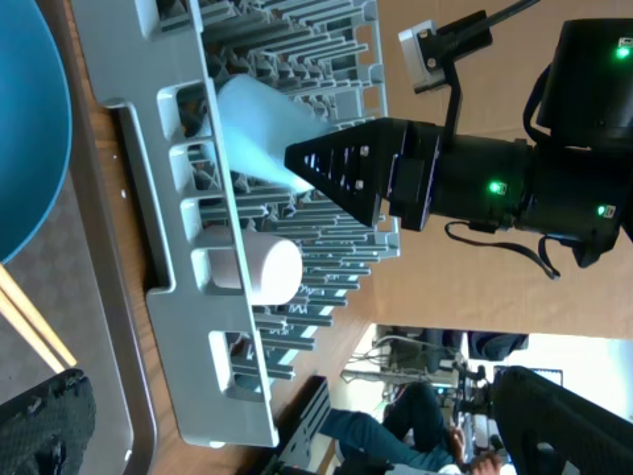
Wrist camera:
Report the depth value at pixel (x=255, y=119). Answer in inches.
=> 12.3 inches.
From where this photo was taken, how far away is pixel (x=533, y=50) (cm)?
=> 75.9 centimeters.
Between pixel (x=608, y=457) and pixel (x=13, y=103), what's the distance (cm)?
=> 29.4 centimeters.
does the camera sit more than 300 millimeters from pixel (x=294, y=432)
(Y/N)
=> Y.
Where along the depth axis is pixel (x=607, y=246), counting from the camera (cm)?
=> 26.4 centimeters.
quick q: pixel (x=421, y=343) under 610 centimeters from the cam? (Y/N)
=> Y.
